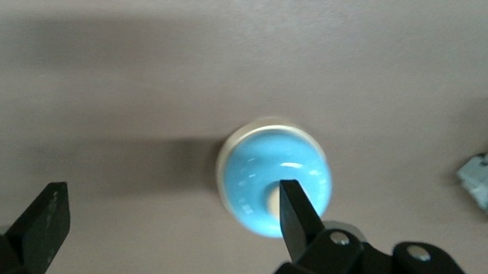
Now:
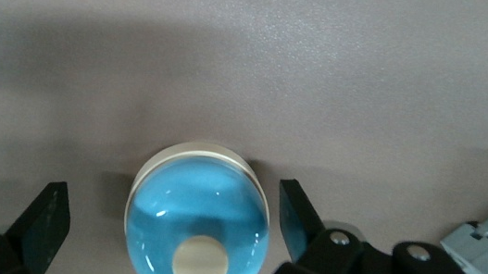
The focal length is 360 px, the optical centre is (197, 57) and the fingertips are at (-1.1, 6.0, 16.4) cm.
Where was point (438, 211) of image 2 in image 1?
[453, 149]
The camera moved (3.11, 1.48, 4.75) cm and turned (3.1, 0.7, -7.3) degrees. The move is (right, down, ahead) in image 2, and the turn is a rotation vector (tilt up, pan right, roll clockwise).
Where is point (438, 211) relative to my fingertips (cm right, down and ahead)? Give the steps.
Match in image 1: (453, 149)
Lens distortion: small, but the parallax is too slight for a reliable depth
Estimated depth ~ 17.0 cm
Right of the camera ~ 11.5 cm
Down from the camera ~ 7.4 cm
Offset = (right, down, depth) - fingertips = (11.5, 7.4, 17.0) - (-1.1, 6.0, 16.4) = (12.6, 1.4, 0.6) cm
Between the fingers? no
